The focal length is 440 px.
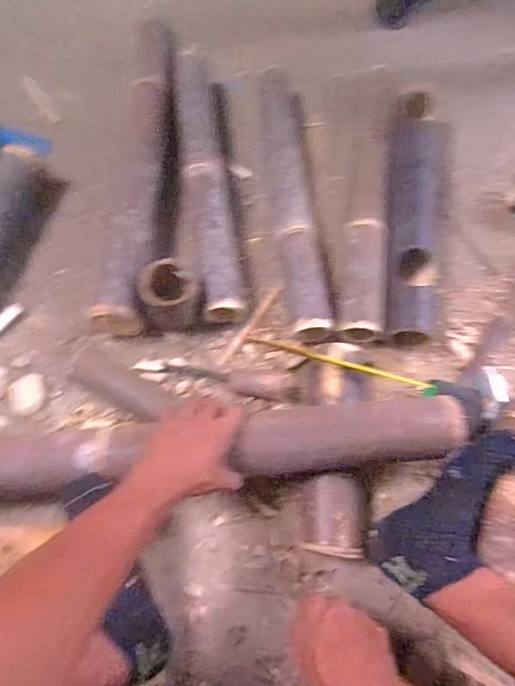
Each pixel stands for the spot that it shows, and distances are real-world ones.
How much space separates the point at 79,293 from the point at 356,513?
0.530m

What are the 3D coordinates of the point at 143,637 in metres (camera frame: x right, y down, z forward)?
(-0.125, 0.322, 0.484)

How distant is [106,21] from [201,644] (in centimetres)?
128.9

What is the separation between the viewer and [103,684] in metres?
0.428

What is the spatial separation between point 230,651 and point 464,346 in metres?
0.545

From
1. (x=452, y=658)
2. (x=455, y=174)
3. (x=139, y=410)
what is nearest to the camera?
(x=452, y=658)

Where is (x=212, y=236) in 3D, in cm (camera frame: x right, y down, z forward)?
(-7.4, -17.4, 72.2)

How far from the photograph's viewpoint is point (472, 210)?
0.806m

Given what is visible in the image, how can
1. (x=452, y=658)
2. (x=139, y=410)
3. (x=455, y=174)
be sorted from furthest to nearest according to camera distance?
(x=455, y=174) → (x=139, y=410) → (x=452, y=658)

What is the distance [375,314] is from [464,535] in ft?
1.039

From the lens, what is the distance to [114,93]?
3.691 feet

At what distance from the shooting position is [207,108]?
84.7cm

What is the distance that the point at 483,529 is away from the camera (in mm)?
522

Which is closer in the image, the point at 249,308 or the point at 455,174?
the point at 249,308

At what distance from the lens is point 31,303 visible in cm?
71.5

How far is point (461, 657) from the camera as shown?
0.503 meters

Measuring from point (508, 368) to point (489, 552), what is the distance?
296 mm

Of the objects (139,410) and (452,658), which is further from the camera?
(139,410)

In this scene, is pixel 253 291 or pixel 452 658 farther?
pixel 253 291

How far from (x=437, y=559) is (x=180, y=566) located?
0.318 m

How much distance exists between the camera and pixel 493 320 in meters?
0.699

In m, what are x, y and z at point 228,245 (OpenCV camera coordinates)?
(-0.048, -0.161, 0.732)

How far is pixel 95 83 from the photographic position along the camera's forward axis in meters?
1.092
